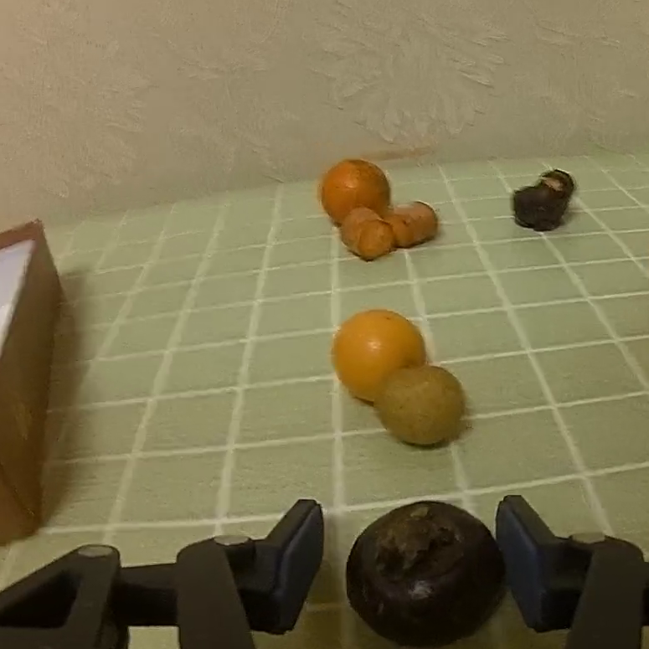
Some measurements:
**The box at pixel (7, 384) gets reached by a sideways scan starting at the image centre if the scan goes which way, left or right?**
left

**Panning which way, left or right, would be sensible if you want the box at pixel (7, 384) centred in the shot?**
left

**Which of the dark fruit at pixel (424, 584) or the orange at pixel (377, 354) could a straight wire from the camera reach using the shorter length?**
the dark fruit

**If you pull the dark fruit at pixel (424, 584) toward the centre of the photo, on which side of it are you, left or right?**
left

